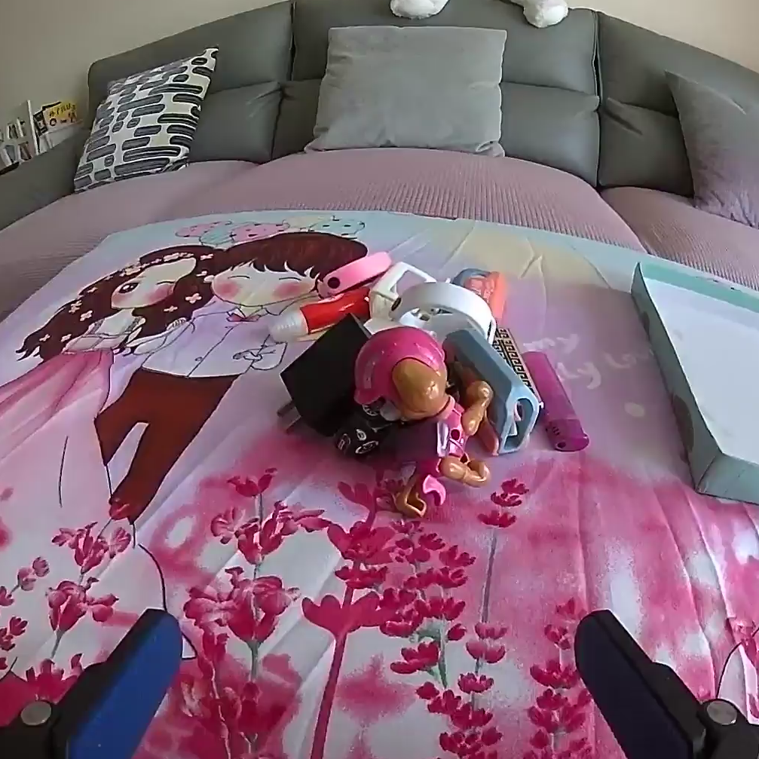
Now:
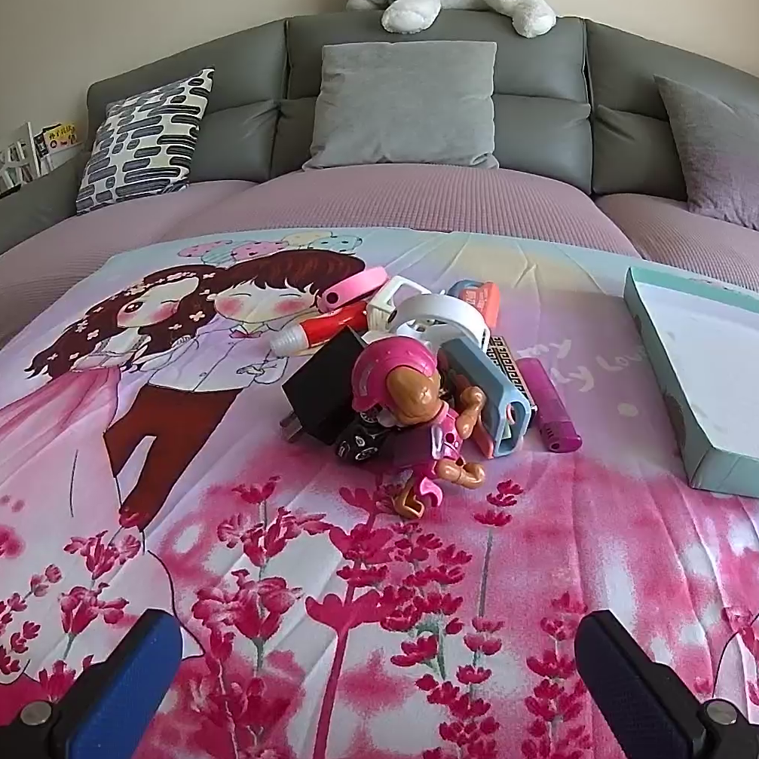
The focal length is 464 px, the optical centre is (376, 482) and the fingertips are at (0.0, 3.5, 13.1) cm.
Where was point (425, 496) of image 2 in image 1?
[428, 494]
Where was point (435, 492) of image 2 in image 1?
[438, 490]
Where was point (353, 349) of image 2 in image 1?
[355, 337]
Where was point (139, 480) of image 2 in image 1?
[131, 469]
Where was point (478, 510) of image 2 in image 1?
[482, 510]
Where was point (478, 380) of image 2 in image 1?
[485, 374]
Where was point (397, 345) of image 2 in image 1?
[404, 336]
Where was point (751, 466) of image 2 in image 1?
[758, 473]
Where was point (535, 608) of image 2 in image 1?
[540, 614]
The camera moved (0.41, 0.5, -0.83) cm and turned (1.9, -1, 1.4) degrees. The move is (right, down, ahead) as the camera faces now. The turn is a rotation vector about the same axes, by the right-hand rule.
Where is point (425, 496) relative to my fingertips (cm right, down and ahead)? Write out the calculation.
Match in image 1: (428, 494)
Lens distortion: small
Without the rotation = (428, 494) rotated by (-1.9, 1, -1.4) degrees = (437, 508)
Disparity in x = 437 - 425 = 12 px
Pixels from centre = 437 - 376 = 61 px
Depth = (focal length * move right - pixels from centre * move ahead) / disparity = (464 * 0.41 - 61 * (-0.83)) / 12 = (190.24 - (-50.63)) / 12 = 240.87 / 12 = 20.1 cm
Right of the camera = (x - centre x) * depth / focal length = (425 - 376) * 20.1 / 464 = 2.1 cm
Down from the camera = (y - centre y) * depth / focal length = (496 - 482) * 20.1 / 464 = 0.6 cm
Offset = (right, down, depth) - fingertips = (2.1, 0.6, 20.1) - (0.0, 3.5, 13.1) = (2.1, -2.9, 7.0) cm
Between the fingers? no
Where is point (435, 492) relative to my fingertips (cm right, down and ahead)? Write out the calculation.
Match in image 1: (438, 490)
Lens distortion: small
Without the rotation = (438, 490) rotated by (-1.9, 1, -1.4) degrees = (447, 504)
Disparity in x = 447 - 435 = 12 px
Pixels from centre = 447 - 376 = 71 px
Depth = (focal length * move right - pixels from centre * move ahead) / disparity = (464 * 0.41 - 71 * (-0.83)) / 12 = (190.24 - (-58.93)) / 12 = 249.17 / 12 = 20.8 cm
Right of the camera = (x - centre x) * depth / focal length = (435 - 376) * 20.8 / 464 = 2.6 cm
Down from the camera = (y - centre y) * depth / focal length = (492 - 482) * 20.8 / 464 = 0.4 cm
Offset = (right, down, depth) - fingertips = (2.6, 0.4, 20.8) - (0.0, 3.5, 13.1) = (2.6, -3.1, 7.7) cm
Between the fingers? no
